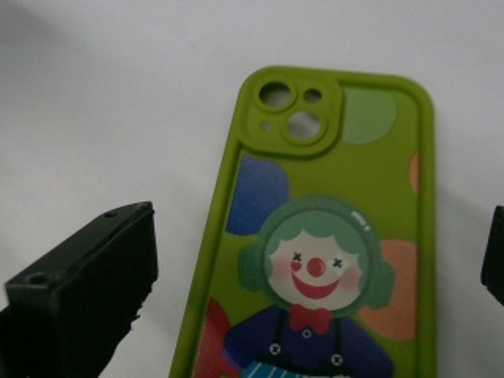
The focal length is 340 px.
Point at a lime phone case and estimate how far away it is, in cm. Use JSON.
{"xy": [311, 301], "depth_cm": 10.6}
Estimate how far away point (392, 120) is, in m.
0.129
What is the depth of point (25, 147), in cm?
15.2
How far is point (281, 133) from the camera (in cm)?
13.0
